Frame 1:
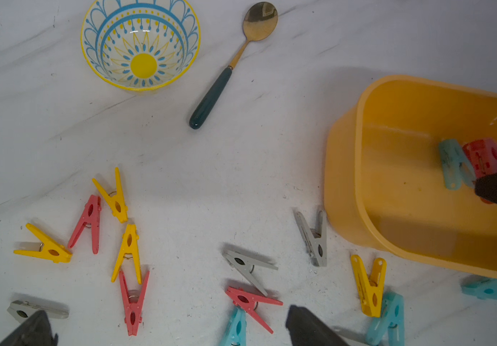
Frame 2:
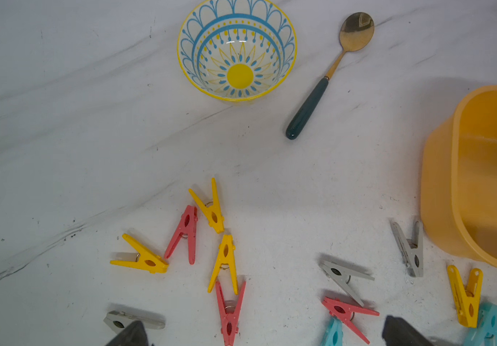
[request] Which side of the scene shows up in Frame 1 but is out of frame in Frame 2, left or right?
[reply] Right
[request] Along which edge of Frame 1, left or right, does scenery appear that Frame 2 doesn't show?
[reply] Right
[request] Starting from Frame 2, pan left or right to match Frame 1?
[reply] Right
